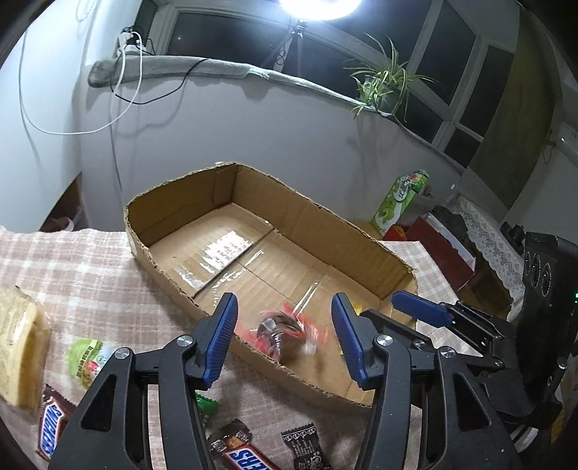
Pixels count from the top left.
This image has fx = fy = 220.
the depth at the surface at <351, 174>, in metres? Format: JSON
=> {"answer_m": 0.716}
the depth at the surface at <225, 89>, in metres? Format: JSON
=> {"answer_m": 0.434}
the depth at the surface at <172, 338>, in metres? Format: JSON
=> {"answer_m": 0.150}
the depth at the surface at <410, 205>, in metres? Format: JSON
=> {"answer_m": 0.747}
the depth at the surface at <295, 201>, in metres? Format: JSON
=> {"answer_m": 0.256}
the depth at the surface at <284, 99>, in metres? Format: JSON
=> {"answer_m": 0.491}
